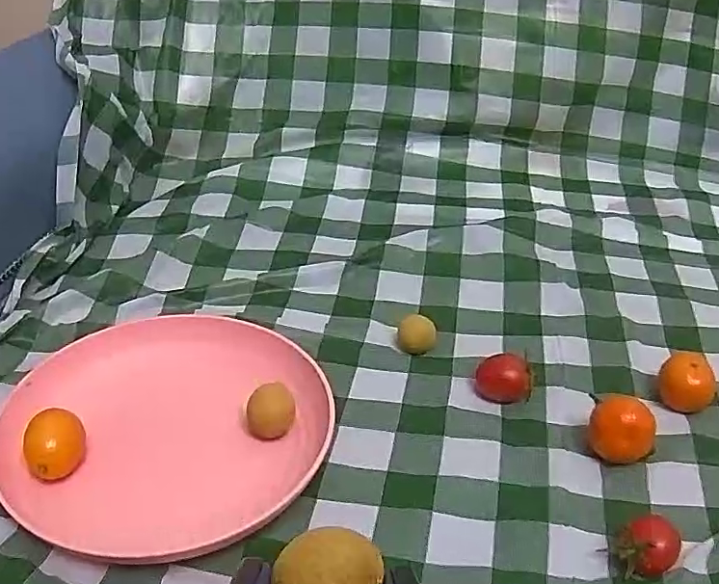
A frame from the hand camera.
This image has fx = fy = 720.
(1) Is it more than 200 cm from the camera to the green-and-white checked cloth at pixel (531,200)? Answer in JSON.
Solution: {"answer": false}
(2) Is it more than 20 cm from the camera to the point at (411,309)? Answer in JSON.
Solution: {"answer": true}
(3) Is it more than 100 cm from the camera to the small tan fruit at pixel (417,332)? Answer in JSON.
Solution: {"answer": false}
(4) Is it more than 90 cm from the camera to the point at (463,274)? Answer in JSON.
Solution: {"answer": false}
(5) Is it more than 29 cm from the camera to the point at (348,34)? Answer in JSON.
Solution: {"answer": true}
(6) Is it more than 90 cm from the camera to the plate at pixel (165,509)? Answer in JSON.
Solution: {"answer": false}
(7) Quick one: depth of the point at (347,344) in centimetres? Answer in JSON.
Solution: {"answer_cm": 49.6}
